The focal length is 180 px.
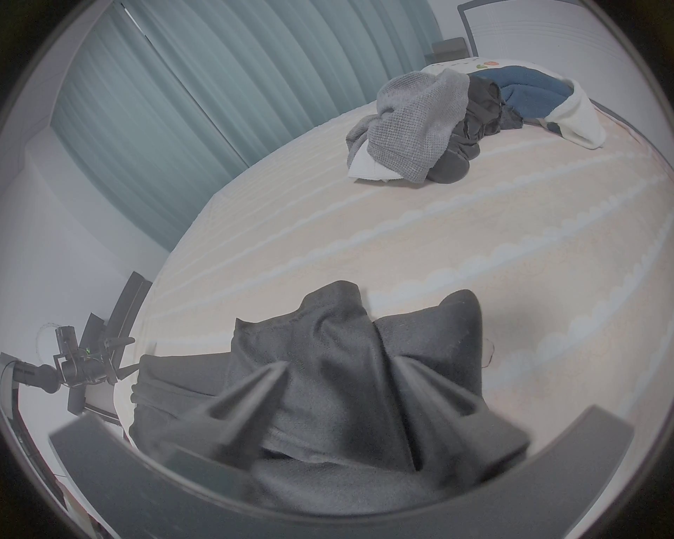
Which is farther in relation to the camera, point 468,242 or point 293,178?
point 293,178

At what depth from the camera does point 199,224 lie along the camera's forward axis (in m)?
0.762

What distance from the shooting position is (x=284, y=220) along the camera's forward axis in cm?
30.0

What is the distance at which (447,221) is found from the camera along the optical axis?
0.157 m

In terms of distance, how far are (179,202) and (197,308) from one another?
1.868m

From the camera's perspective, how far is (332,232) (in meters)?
0.222

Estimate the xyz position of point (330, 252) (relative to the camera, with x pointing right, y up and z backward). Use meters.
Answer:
(-0.007, 0.020, -0.204)

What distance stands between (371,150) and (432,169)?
78 mm

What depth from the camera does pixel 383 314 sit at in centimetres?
13.8

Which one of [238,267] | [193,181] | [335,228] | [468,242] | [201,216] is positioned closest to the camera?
[468,242]

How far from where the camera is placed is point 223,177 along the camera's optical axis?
129.1 cm

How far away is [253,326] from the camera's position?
0.192 m

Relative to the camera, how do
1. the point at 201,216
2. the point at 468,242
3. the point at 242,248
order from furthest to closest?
the point at 201,216 > the point at 242,248 > the point at 468,242

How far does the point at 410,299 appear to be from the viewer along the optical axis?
13.4 centimetres

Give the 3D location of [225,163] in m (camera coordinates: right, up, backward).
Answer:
(-0.900, 0.859, -1.201)

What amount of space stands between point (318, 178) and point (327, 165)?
0.053 meters

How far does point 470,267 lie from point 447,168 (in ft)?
0.416

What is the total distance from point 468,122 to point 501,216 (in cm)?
17.8

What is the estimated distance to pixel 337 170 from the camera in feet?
1.070

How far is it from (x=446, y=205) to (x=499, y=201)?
0.057 metres

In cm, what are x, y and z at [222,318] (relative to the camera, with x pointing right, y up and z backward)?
(-16.5, -6.9, -23.1)

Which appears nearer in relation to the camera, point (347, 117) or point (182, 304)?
point (182, 304)
